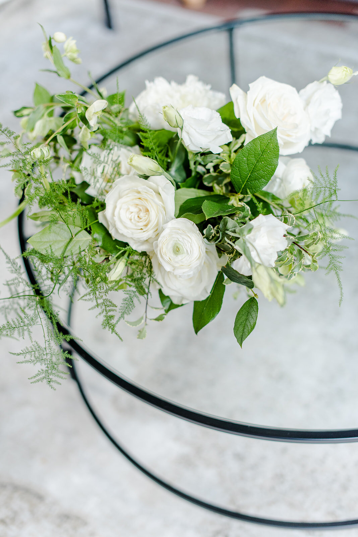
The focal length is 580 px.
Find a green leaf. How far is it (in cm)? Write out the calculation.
Pixel: (255, 163)
Opposite edges: (238, 192), (276, 128)
Apparent size = sqrt((276 - 238)**2 + (192 - 128)**2) = 74 px
True size ~ 6.9 cm
Distance = focal length * true size / apparent size = 580 * 6.9 / 74 = 54.1 cm
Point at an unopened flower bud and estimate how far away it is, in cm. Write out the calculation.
Pixel: (144, 165)
Opposite edges: (128, 158), (162, 172)
Apparent size = sqrt((162 - 128)**2 + (172 - 158)**2) = 37 px
True size ~ 3.2 cm
Distance = focal length * true size / apparent size = 580 * 3.2 / 37 = 50.2 cm
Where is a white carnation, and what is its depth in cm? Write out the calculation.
Pixel: (173, 98)
Opposite edges: (129, 108), (223, 94)
Apparent size = sqrt((223 - 129)**2 + (108 - 94)**2) = 95 px
True size ~ 10.1 cm
Distance = focal length * true size / apparent size = 580 * 10.1 / 95 = 61.7 cm
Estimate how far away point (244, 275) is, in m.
0.529
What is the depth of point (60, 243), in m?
0.548
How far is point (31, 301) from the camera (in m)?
0.569
